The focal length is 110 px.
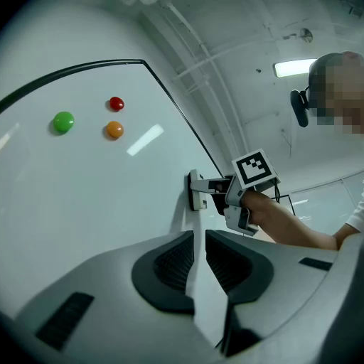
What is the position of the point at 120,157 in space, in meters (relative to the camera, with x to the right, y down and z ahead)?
(-0.102, -0.041, 0.166)

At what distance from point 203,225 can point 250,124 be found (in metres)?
2.395

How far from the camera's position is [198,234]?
0.285 m

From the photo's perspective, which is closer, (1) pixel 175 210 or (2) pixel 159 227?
(2) pixel 159 227

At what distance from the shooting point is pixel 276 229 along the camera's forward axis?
0.148 meters

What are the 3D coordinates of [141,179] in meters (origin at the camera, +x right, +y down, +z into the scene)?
(-0.073, -0.004, 0.191)

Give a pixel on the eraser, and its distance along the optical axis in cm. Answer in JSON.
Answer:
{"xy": [194, 191], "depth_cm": 27.5}

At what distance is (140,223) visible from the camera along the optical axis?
168mm

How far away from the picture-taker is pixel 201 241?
287 mm

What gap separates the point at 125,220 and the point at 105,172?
0.248 feet

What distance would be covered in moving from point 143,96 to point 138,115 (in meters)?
0.075

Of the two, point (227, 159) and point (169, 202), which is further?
point (227, 159)

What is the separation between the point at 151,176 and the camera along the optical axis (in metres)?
0.211

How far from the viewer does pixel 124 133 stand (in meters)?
0.177

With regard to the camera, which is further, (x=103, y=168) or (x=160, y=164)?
(x=160, y=164)

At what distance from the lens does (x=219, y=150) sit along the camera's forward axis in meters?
2.385

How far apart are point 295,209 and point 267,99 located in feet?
6.889

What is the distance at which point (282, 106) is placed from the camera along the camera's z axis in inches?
48.50
